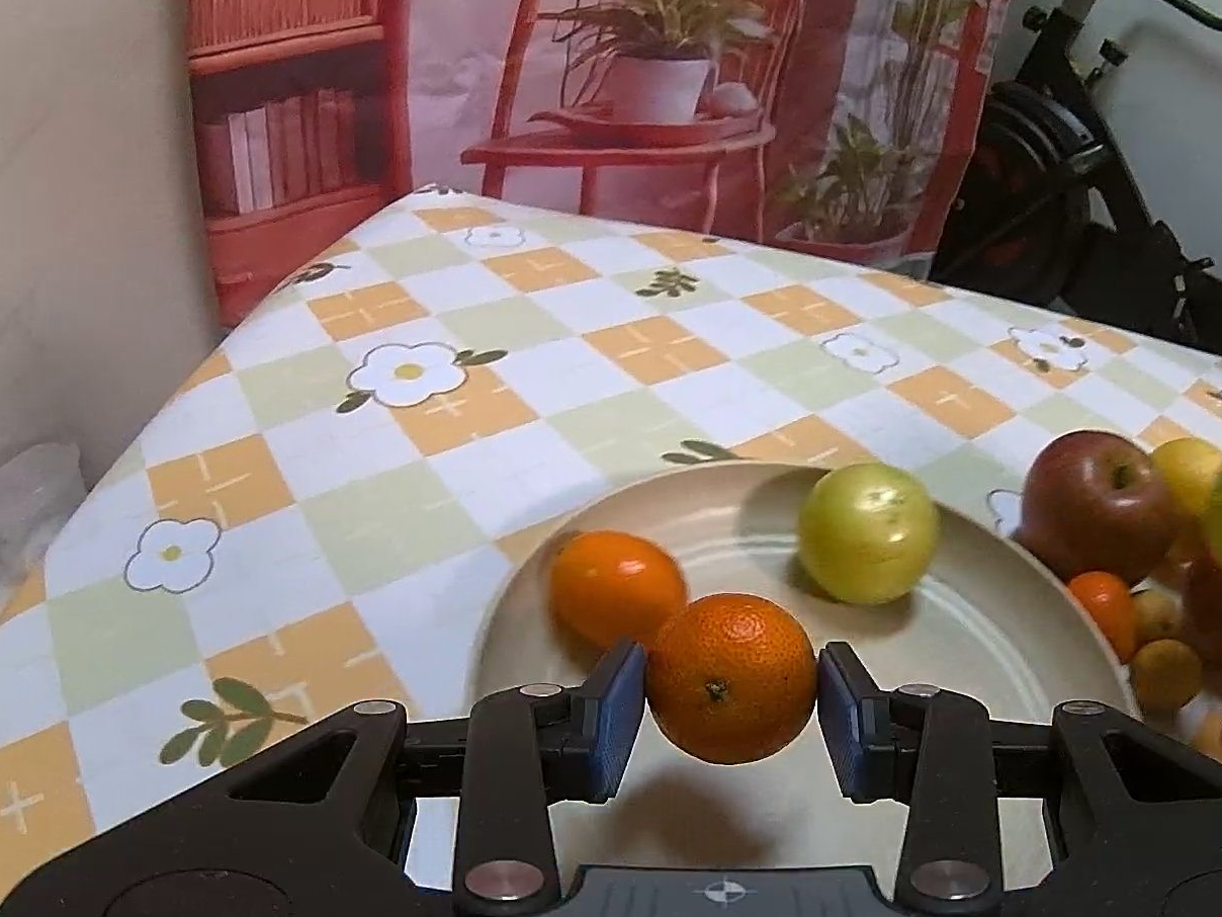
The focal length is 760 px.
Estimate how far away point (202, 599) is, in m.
0.208
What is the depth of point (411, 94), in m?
0.627
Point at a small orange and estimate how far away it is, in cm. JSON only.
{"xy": [615, 585], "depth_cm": 20.7}
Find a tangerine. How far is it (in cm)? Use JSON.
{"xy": [730, 678], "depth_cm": 14.2}
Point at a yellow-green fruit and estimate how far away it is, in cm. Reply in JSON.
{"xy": [867, 530], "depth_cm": 23.3}
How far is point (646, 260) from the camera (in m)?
0.465
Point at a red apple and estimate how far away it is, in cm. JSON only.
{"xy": [1095, 503], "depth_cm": 25.5}
